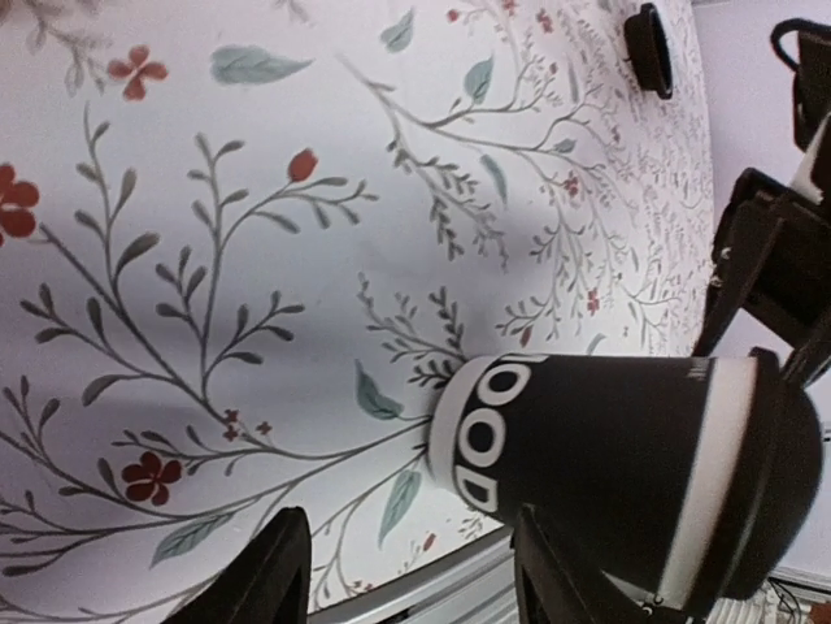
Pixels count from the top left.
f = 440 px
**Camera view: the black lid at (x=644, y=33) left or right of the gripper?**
I'm going with right.

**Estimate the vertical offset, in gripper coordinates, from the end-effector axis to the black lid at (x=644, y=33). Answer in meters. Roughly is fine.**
The gripper should go 0.17 meters up.

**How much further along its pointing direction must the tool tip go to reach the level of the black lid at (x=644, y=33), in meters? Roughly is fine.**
0.28 meters forward.

